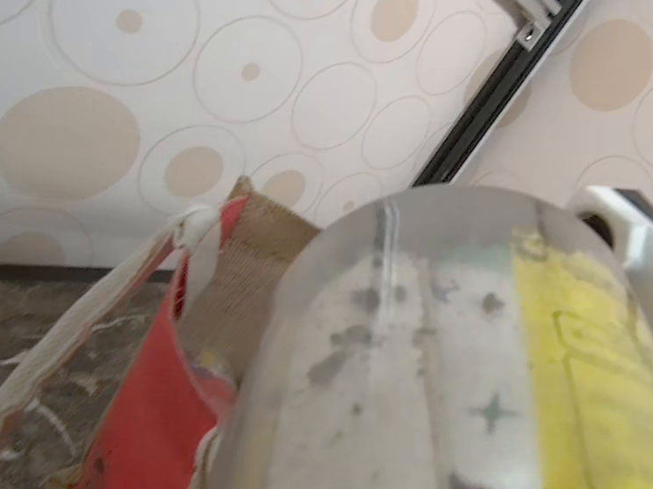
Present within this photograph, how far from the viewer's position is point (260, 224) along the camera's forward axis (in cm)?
33.2

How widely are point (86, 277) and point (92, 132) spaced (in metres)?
0.126

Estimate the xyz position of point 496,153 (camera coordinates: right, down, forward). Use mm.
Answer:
(233, -117, 782)

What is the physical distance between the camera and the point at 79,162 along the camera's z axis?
56.7cm

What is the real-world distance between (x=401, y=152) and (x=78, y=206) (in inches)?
14.62

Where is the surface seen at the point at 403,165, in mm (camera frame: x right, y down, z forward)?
(108, -99, 803)

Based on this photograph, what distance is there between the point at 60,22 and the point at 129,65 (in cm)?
5.6

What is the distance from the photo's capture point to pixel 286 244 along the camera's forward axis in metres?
0.344

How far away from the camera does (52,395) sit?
48.0cm

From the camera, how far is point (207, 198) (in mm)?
668

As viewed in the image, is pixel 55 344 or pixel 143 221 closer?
pixel 55 344

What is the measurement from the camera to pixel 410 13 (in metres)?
0.633

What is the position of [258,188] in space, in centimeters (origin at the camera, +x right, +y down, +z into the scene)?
(-6.7, -5.6, 69.4)

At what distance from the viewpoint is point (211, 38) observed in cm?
54.9

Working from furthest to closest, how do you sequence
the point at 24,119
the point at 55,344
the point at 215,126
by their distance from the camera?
1. the point at 215,126
2. the point at 24,119
3. the point at 55,344

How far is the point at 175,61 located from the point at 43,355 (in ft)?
1.047

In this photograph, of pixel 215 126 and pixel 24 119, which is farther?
pixel 215 126

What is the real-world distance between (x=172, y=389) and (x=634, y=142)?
62.5 centimetres

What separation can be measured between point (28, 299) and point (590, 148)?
0.595 metres

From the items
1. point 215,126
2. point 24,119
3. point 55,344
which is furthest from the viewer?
point 215,126

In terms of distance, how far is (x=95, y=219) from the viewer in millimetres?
614

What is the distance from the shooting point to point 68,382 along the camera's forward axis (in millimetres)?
494
